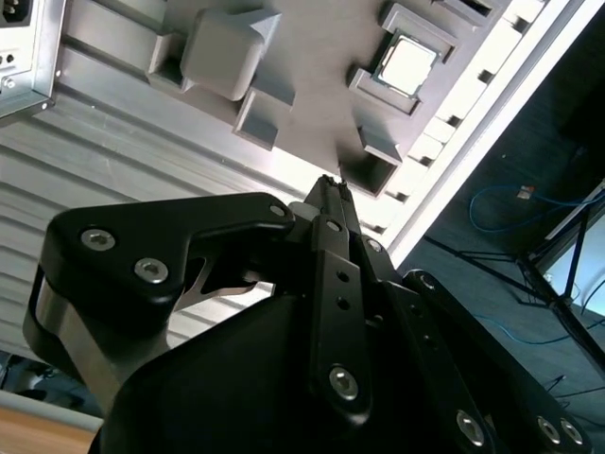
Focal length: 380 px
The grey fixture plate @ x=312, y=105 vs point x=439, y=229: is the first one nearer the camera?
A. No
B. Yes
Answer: B. Yes
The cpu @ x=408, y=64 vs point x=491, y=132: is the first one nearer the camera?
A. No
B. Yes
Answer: B. Yes
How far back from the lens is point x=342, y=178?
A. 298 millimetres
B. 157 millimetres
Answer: A. 298 millimetres
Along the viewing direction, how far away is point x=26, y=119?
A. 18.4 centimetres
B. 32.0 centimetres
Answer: B. 32.0 centimetres
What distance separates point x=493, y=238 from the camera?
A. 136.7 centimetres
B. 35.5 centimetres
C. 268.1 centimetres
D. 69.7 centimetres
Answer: A. 136.7 centimetres
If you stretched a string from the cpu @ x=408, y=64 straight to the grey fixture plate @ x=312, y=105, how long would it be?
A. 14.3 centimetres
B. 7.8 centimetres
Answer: B. 7.8 centimetres
